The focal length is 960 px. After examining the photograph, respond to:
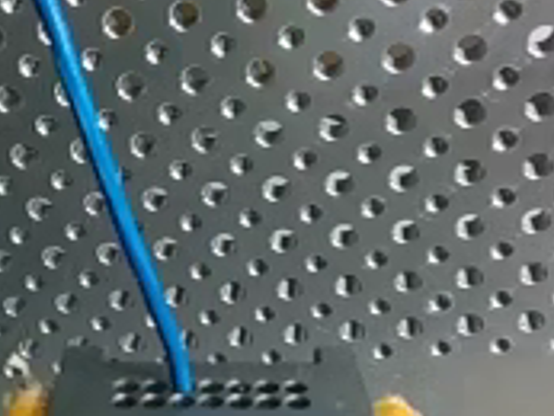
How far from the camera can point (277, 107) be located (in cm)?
29.6

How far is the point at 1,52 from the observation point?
0.953ft

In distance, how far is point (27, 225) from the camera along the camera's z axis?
0.322 metres

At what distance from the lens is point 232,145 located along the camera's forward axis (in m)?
0.304

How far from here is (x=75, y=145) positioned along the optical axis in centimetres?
30.8

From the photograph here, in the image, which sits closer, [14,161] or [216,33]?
[216,33]

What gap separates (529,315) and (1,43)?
195 millimetres

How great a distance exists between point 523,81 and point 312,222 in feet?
0.253

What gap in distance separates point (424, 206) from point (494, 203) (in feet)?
0.071

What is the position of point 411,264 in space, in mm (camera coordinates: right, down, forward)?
(44, 19, 323)

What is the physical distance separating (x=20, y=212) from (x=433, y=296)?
142 millimetres

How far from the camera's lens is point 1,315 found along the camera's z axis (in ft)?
1.126

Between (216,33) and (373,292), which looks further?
(373,292)

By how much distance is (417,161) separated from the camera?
0.997 ft

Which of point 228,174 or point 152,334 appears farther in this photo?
point 152,334

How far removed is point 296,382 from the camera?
0.411 ft

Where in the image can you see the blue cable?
[110, 193]

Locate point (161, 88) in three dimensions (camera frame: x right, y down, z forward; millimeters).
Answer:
(-35, -36, 294)
